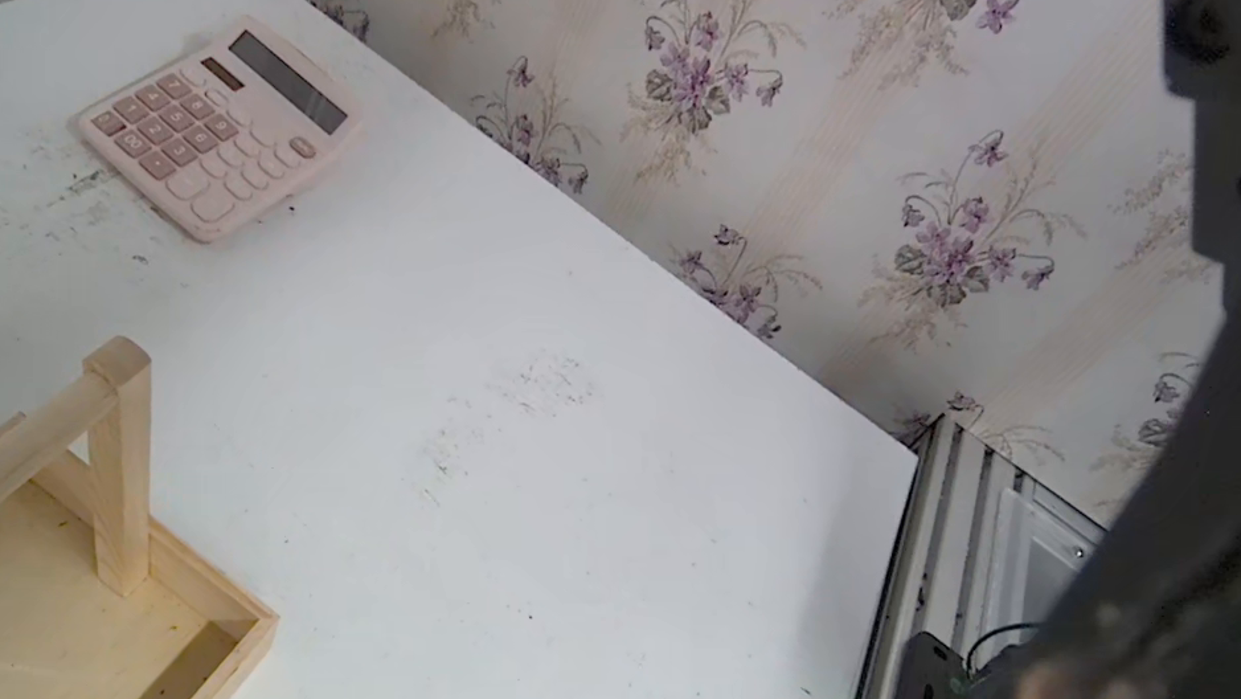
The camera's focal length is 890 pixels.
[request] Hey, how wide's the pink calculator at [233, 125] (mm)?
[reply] 151 mm
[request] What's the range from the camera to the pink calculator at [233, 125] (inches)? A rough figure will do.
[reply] 23 in
